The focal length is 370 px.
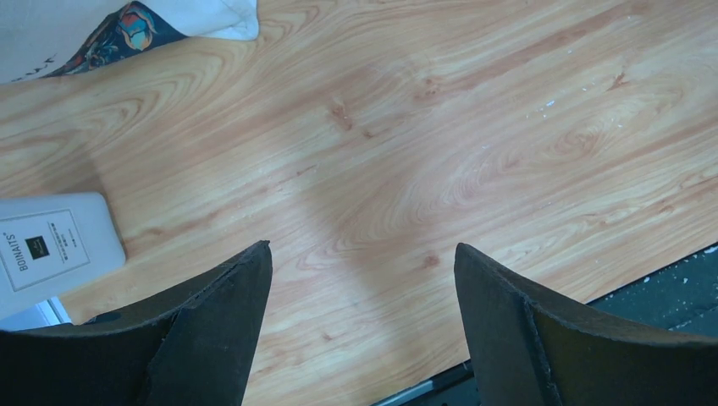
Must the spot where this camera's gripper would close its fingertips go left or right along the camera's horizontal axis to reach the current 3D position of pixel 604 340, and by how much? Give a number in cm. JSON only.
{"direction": "right", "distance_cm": 3.9}

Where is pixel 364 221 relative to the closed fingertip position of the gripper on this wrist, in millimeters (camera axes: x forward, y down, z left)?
(215, -3, 0)

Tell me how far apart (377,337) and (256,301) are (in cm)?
27.4

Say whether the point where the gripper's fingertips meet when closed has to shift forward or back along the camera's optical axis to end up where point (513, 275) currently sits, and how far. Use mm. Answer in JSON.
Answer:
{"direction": "back", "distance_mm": 44}

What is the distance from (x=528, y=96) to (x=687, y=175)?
195 mm

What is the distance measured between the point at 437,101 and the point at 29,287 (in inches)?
13.85

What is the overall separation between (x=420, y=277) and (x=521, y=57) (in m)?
0.242

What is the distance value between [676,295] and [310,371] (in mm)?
401

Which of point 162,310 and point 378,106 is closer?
point 162,310

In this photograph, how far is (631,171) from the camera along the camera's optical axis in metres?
0.378

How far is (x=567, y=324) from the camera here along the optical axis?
7.1cm

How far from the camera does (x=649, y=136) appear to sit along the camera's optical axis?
0.376 meters

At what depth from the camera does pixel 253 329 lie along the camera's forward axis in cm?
12.4

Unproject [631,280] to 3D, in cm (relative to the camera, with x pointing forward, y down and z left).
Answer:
(39.0, 8.0, -28.6)

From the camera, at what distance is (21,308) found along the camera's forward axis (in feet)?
0.760

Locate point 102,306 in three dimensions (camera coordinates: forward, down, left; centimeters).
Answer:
(35.5, 9.8, 25.7)

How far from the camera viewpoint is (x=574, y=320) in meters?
0.074

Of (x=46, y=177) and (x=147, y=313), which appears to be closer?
(x=147, y=313)

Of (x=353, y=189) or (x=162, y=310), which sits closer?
(x=162, y=310)

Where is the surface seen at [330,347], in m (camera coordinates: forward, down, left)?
(0.375, 0.145, 0.036)

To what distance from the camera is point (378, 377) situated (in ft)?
1.253

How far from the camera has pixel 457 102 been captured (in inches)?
14.13

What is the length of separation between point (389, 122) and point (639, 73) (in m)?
0.261

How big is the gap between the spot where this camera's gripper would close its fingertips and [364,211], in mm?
214

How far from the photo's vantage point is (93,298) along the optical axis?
35.3 cm
